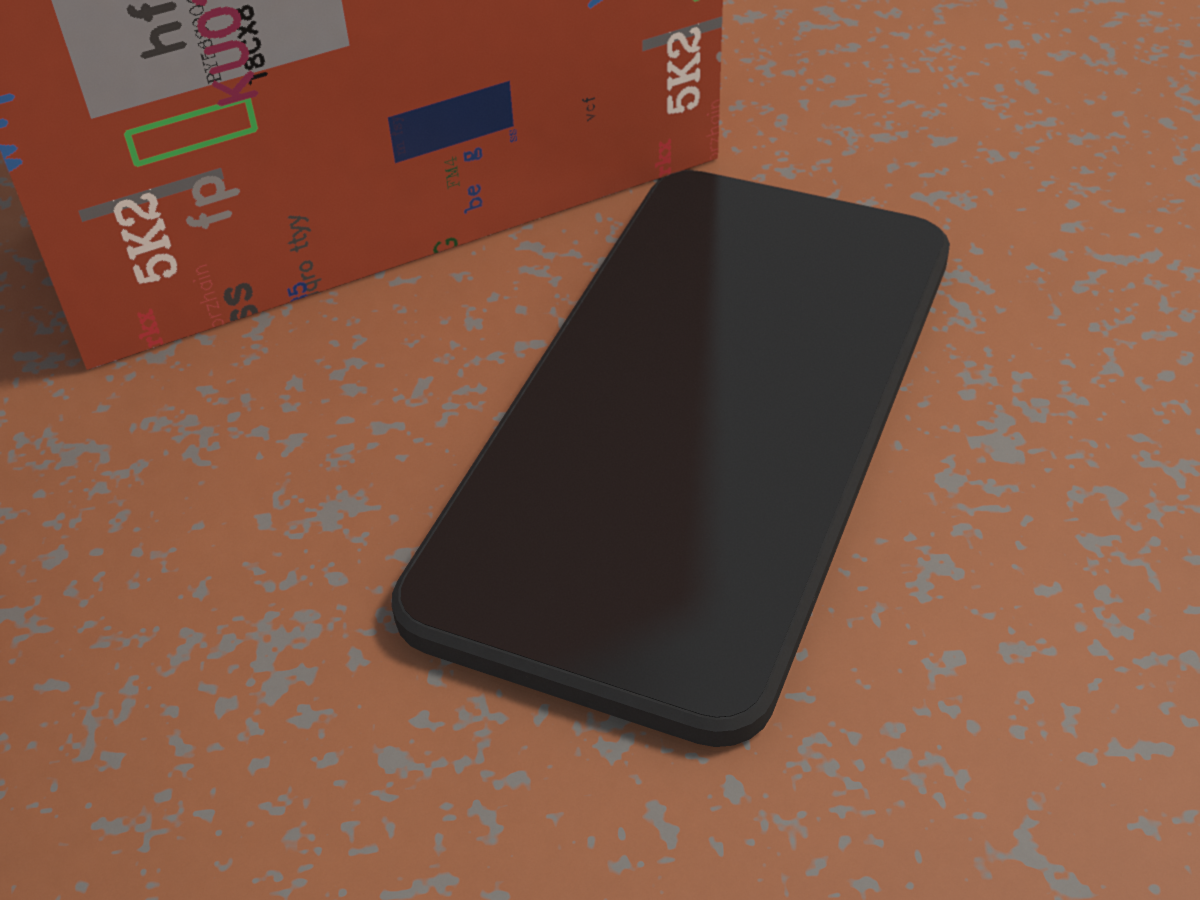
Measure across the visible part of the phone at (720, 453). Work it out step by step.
True size ≈ 7.7 cm
Edge pixels: (528, 379), (853, 505)
Apparent size = √((853 − 528)² + (505 − 379)²) = 349 px
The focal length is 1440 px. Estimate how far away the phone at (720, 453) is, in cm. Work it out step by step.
Distance from the camera = focal length × true size ÷ apparent size = 1440 × 7.7 ÷ 349 = 31.8 cm
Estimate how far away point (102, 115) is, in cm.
29.9
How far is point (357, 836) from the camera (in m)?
0.25
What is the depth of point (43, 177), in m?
0.30
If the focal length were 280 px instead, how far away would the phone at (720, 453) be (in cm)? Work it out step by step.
Distance from the camera = focal length × true size ÷ apparent size = 280 × 7.7 ÷ 349 = 6.2 cm
